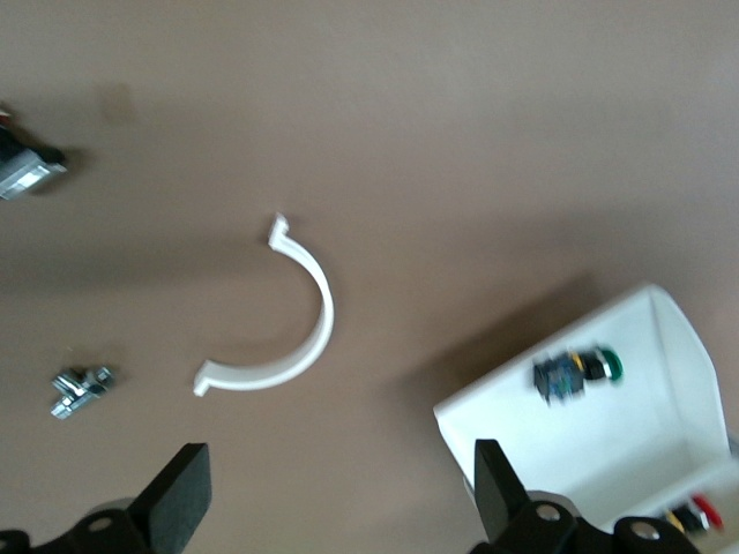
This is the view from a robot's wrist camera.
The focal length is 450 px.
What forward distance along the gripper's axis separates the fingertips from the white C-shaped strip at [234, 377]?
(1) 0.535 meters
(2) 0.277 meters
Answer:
2
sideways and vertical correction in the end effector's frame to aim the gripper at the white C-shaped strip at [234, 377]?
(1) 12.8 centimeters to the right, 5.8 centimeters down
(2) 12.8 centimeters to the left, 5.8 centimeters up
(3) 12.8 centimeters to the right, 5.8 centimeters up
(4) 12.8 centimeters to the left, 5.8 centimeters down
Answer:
4
